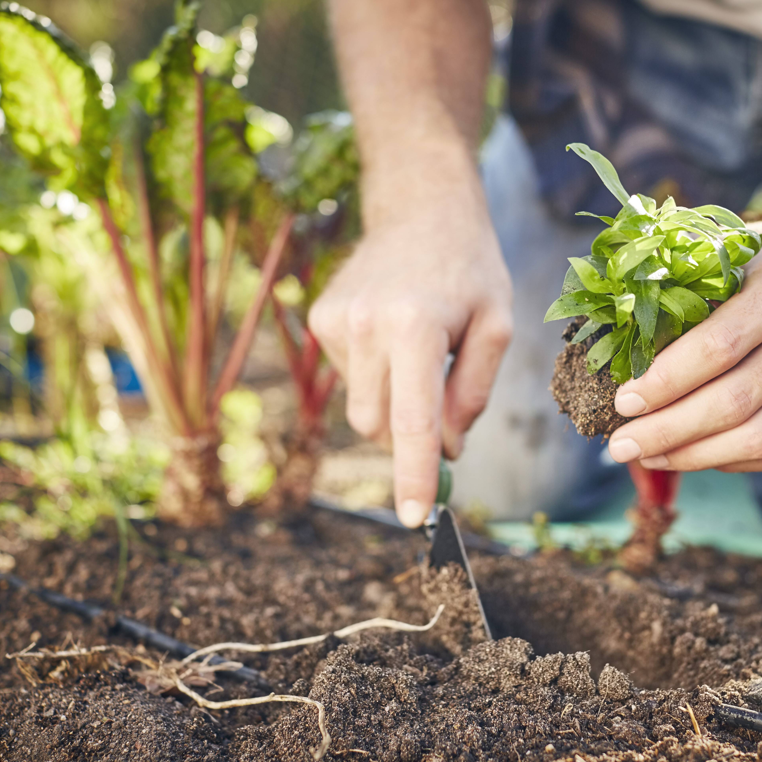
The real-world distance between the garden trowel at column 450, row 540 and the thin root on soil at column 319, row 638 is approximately 95 mm.
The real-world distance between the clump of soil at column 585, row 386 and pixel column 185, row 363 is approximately 411 mm.
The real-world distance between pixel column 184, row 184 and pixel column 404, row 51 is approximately 200 mm.
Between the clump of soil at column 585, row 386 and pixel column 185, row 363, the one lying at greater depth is pixel column 185, row 363.
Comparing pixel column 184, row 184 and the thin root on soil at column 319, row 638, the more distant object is pixel column 184, row 184.
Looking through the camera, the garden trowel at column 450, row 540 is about 509 mm away.
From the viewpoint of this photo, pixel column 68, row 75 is 568 mm away.
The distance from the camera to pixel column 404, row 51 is 651 mm.
